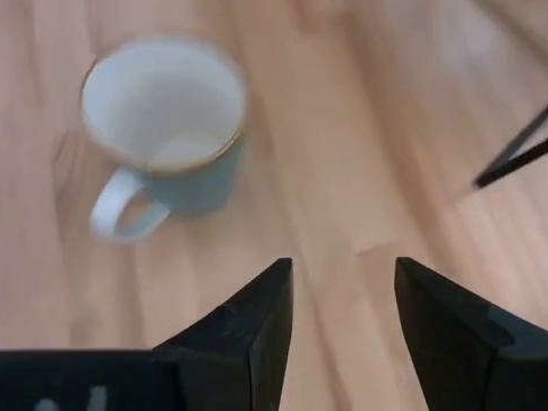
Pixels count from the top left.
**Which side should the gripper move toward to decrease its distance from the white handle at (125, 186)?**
Left.

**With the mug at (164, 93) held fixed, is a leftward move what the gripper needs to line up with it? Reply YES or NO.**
YES.

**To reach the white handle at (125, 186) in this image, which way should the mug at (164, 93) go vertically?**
Down.

